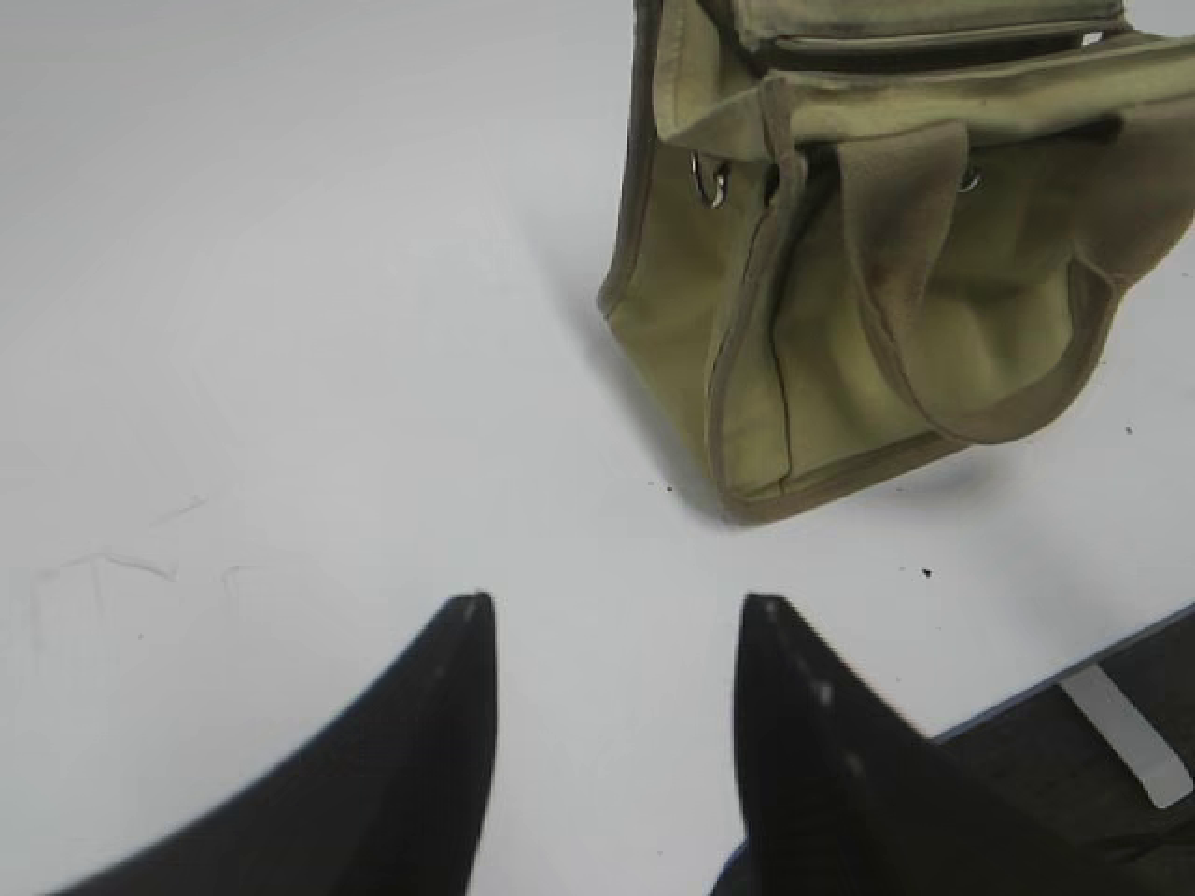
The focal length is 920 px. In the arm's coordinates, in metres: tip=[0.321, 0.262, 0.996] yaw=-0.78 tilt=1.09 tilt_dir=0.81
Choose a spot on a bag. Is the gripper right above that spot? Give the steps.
Bag: at (841, 336)
Where the gripper would land: below the picture
Offset right in the picture ≈ 0.080 m
Offset up in the picture ≈ 0.190 m
Picture right, in the arm's axes = (cos(yaw), sin(yaw)) = (cos(-0.78), sin(-0.78)) = (0.711, -0.703)
Picture up, in the arm's axes = (-sin(yaw), cos(yaw)) = (0.703, 0.711)
Move = offset right × picture right + offset up × picture up = 0.080 × (0.711, -0.703) + 0.190 × (0.703, 0.711) = (0.190, 0.079) m
Goal = tip + move = (0.321, 0.262) + (0.190, 0.079) = (0.511, 0.341) m
Length of the move = √(0.190² + 0.079²) = 0.206 m
Lined up (within 0.02 m)? 0.206 ≥ 0.02, so no
